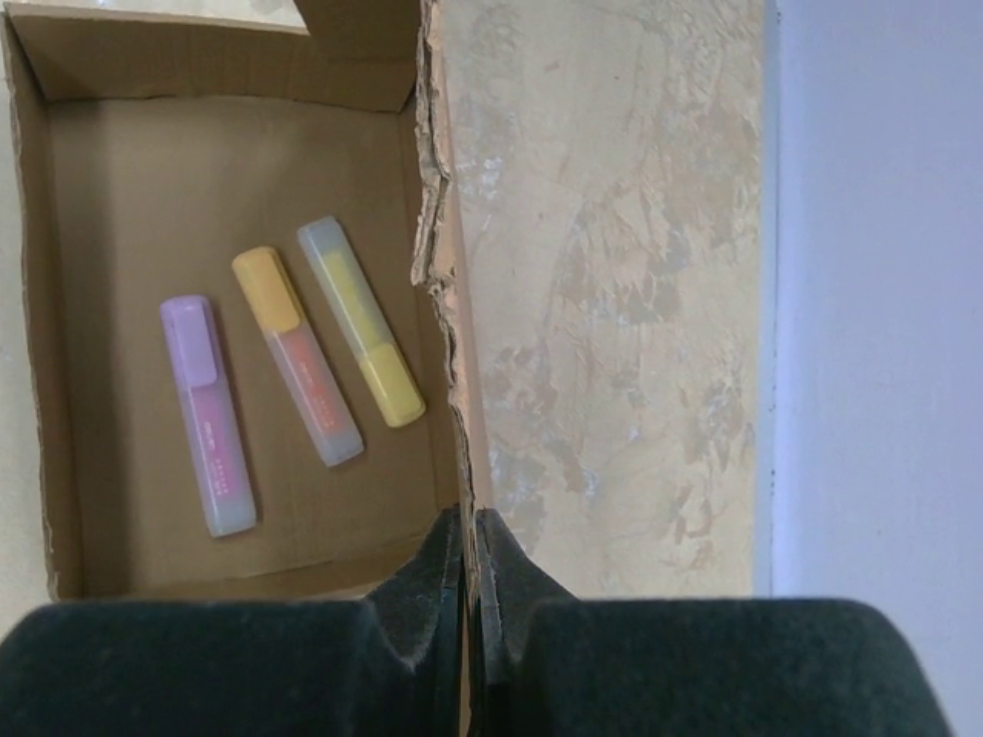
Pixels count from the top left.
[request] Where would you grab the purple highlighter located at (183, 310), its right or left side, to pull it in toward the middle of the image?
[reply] right
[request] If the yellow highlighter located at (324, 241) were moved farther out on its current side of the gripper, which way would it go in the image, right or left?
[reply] left
